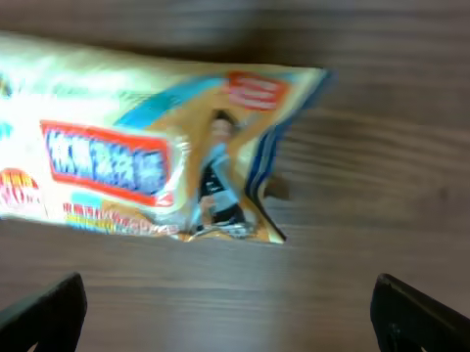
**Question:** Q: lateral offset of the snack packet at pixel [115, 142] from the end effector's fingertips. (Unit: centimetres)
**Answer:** That's 5.7 centimetres left.

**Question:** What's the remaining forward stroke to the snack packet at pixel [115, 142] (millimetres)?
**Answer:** 82 millimetres more.

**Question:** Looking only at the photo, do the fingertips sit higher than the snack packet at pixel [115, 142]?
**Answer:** No.

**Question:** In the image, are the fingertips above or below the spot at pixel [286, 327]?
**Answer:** In the image, the fingertips are above the spot at pixel [286, 327].

